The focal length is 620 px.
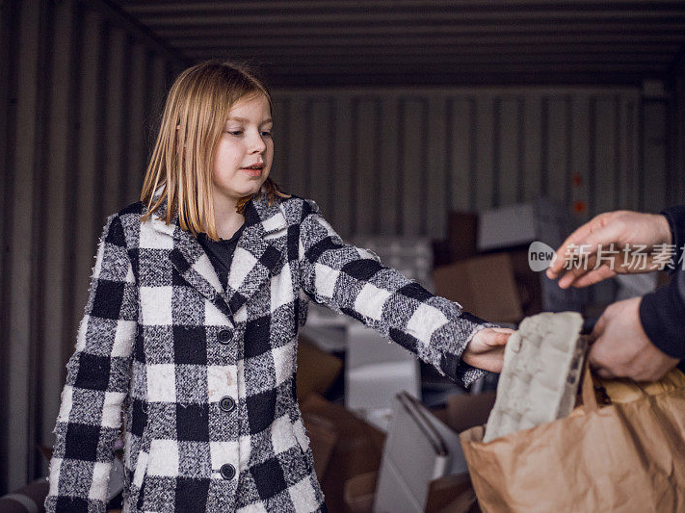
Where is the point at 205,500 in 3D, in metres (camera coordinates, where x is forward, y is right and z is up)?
(1.27, -0.28, -0.50)

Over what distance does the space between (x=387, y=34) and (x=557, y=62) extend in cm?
118

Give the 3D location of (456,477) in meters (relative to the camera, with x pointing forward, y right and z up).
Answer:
(2.21, 0.41, -0.79)

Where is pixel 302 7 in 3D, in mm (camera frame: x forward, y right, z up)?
(3230, -206, 1303)

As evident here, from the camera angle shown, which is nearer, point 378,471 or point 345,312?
point 345,312

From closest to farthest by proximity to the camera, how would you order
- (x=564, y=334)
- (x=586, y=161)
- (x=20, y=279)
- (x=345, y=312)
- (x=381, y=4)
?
(x=564, y=334) < (x=345, y=312) < (x=20, y=279) < (x=381, y=4) < (x=586, y=161)

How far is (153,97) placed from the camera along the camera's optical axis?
149 inches

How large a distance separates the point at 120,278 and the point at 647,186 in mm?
4098

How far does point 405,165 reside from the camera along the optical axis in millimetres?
4647

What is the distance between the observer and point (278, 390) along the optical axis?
137cm

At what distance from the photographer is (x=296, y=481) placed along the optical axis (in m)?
1.36

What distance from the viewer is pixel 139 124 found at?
360 cm

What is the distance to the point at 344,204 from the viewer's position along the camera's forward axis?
4700 millimetres

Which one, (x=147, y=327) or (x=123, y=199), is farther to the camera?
(x=123, y=199)

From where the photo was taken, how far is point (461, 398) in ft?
9.21

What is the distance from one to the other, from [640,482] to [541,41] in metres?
3.22

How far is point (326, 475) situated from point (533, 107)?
3118 millimetres

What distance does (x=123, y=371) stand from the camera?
1.39 metres

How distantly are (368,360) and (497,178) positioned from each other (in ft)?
5.88

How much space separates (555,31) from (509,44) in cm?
30

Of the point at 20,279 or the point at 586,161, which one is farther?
the point at 586,161

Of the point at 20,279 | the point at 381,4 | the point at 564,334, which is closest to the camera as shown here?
the point at 564,334

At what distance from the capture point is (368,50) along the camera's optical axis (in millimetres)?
3831
